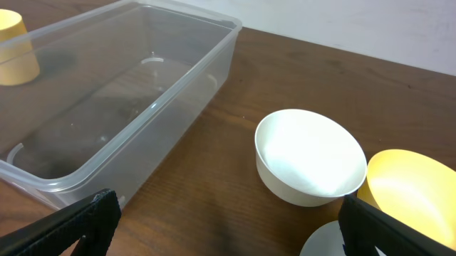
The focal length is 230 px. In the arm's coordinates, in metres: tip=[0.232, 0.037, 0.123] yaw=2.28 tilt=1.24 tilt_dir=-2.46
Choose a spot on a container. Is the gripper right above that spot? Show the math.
Container: at (133, 57)
Where the gripper would land: below the picture
Error right in the picture: about -0.149 m
Error up in the picture: about 0.313 m
Picture right, in the arm's axes = (cos(yaw), sin(yaw)) = (cos(2.28), sin(2.28)) = (-0.651, 0.759)
Picture up, in the arm's axes = (-sin(yaw), cos(yaw)) = (-0.759, -0.651)
Move = error right * picture right + error up * picture up = -0.149 * (-0.651, 0.759) + 0.313 * (-0.759, -0.651) = (-0.141, -0.317) m
New position = tip + move = (0.232, 0.037) + (-0.141, -0.317) = (0.091, -0.280) m
Distance to move = sqrt((-0.141)^2 + (-0.317)^2) = 0.347 m
Lined up (within 0.02 m)? 0.347 >= 0.02, so no
